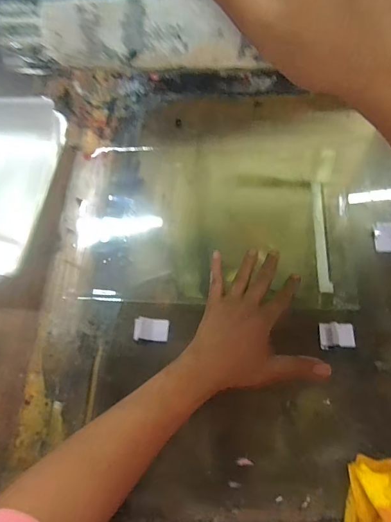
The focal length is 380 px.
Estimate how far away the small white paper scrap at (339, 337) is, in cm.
45.9
